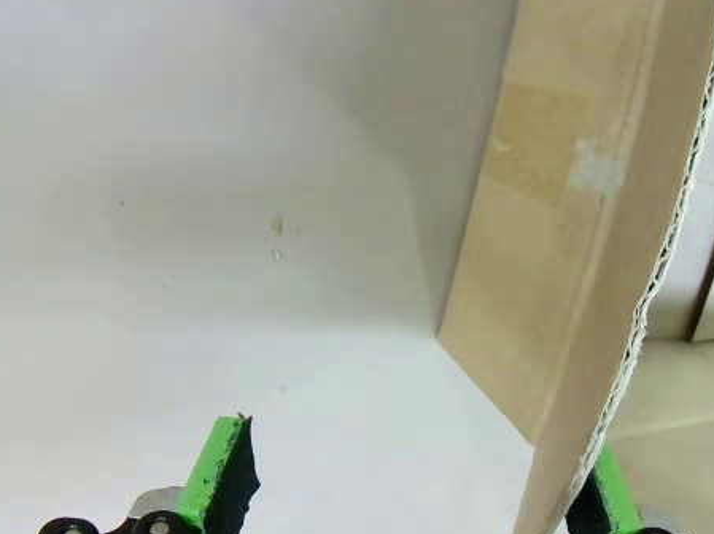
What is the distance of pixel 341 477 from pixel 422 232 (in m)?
0.164

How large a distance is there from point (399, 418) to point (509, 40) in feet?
0.744

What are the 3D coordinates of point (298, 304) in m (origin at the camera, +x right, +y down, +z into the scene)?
(-0.030, 0.019, 0.294)

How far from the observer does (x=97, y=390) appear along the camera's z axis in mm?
274

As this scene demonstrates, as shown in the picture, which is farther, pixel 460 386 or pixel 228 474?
pixel 460 386

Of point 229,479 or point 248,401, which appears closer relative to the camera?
point 229,479

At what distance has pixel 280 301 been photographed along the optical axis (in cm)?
29.0

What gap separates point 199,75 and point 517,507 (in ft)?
1.264

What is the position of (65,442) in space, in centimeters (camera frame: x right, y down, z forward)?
(-15.9, 9.4, 27.8)

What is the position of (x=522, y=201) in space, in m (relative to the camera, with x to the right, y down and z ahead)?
(0.072, -0.029, 0.244)

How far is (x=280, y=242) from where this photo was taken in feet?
0.913

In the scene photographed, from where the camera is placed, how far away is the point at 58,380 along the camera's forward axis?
0.265 m

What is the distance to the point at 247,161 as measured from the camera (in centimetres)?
25.9

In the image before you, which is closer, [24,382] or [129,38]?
[129,38]

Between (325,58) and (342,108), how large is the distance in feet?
0.084

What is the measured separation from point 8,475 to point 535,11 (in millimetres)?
367

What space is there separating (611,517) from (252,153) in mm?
213

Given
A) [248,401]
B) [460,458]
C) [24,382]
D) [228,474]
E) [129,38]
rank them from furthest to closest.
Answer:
1. [460,458]
2. [248,401]
3. [24,382]
4. [129,38]
5. [228,474]

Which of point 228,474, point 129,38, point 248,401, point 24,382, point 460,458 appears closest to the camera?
point 228,474

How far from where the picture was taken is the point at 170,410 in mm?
292

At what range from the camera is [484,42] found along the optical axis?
27.2 cm

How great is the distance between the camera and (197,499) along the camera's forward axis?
10.5 centimetres

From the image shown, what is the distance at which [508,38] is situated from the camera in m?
0.274
